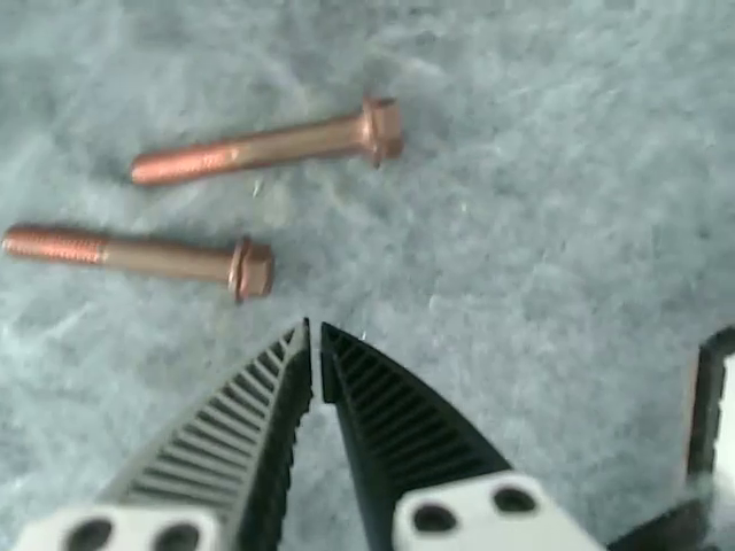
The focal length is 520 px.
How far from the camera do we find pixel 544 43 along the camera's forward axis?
0.503 ft

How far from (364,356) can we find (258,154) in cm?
7.5

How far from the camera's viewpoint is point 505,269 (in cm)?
16.9

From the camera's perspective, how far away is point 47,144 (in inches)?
5.98

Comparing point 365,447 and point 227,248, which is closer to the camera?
point 365,447

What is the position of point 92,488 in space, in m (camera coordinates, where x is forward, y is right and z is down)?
(0.177, -0.094, 0.072)

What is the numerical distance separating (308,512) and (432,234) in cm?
10.7

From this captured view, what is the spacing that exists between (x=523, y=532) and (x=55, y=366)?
0.155 meters

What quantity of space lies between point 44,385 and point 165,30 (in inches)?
4.60

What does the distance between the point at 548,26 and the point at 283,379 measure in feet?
0.416

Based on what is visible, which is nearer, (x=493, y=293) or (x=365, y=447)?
(x=365, y=447)

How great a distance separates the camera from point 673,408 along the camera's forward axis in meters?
0.181

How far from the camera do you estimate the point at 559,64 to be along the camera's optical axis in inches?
6.10

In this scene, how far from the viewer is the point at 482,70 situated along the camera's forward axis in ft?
0.506

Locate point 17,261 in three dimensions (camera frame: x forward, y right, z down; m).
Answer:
(0.159, -0.107, -0.005)

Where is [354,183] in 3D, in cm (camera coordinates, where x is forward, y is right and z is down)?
(15.9, -0.4, -2.9)

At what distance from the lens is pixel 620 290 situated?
172mm

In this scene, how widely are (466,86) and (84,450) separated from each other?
0.170 metres

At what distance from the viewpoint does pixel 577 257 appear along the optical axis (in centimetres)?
16.9

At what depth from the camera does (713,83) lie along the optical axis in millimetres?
159
